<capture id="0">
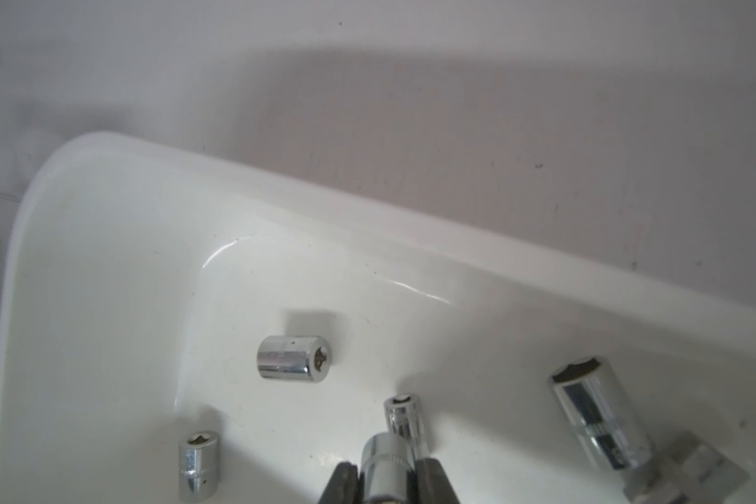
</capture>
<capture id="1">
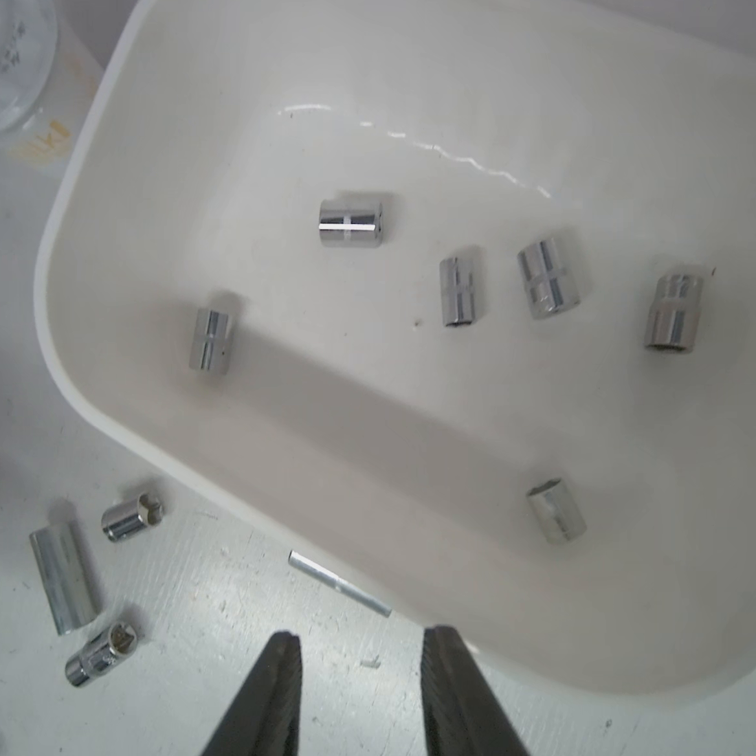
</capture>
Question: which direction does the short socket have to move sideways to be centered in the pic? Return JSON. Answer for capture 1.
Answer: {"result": "left"}

